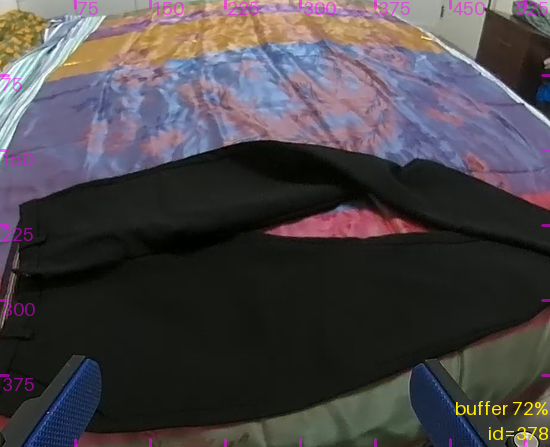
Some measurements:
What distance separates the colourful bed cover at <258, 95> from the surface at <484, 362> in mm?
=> Approx. 621 millimetres.
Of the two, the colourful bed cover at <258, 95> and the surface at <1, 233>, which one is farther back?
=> The colourful bed cover at <258, 95>.
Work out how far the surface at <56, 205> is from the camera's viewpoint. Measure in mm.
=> Approx. 487 millimetres.
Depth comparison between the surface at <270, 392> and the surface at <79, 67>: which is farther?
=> The surface at <79, 67>.
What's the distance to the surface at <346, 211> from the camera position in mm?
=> Approx. 496 millimetres.
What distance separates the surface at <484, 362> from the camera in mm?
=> Approx. 331 millimetres.
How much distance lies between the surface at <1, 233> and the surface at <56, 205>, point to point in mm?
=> Approx. 104 millimetres.
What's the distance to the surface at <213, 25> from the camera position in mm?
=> Approx. 1112 millimetres.
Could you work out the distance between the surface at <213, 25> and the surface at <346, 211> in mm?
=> Approx. 943 millimetres.
